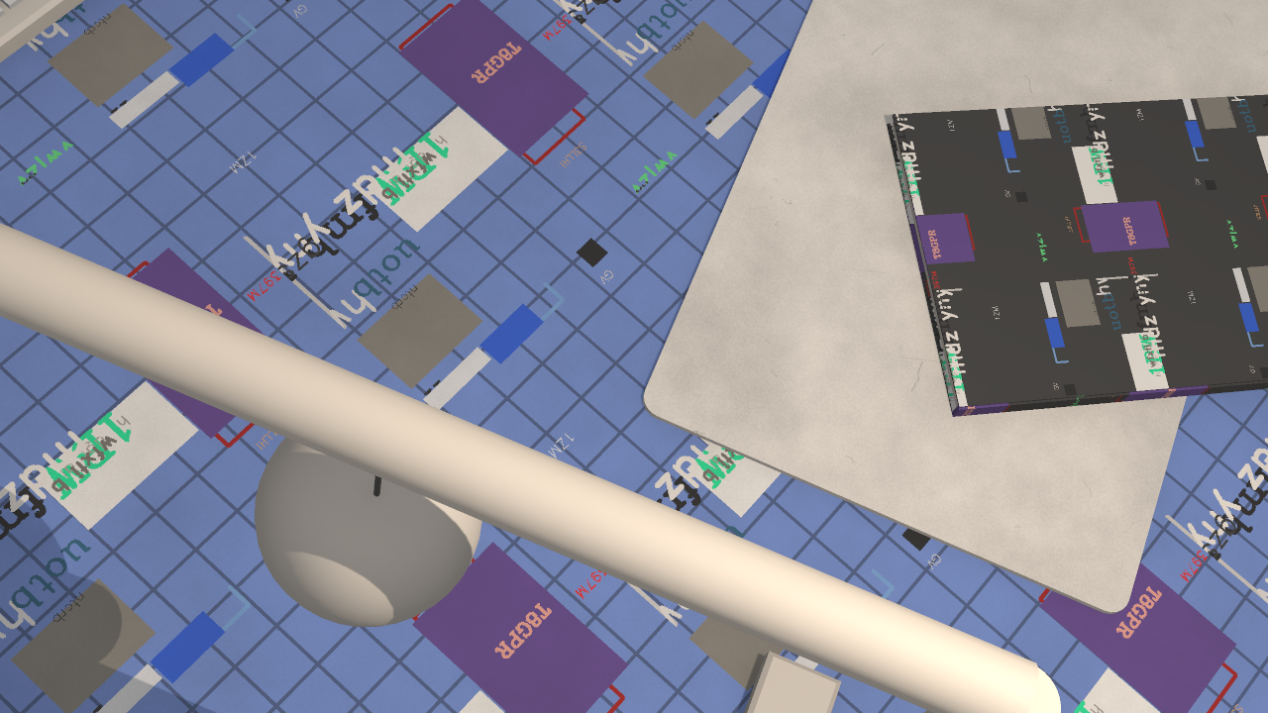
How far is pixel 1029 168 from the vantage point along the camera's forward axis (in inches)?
30.99

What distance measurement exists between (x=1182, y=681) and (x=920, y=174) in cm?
23.7

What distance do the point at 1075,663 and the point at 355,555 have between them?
1.258 ft

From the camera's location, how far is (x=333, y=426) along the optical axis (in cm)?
38.0

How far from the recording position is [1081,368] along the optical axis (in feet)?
2.471

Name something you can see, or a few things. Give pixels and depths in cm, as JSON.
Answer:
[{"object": "bulb", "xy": [357, 540], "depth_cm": 42.7}]

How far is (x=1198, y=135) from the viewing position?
808 millimetres

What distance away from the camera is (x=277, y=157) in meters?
0.744

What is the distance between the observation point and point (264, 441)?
697 mm

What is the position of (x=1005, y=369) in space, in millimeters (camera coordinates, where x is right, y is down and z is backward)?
(155, 6, -747)

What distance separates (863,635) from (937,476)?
362 millimetres

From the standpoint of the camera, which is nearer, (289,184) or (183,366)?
(183,366)

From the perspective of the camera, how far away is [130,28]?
0.756 m

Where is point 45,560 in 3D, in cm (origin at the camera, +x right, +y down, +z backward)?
(-21.8, 7.5, -66.6)

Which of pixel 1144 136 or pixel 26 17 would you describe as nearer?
pixel 26 17

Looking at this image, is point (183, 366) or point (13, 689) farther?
point (13, 689)

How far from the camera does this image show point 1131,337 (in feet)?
2.503

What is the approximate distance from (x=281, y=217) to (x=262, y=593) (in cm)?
15.8
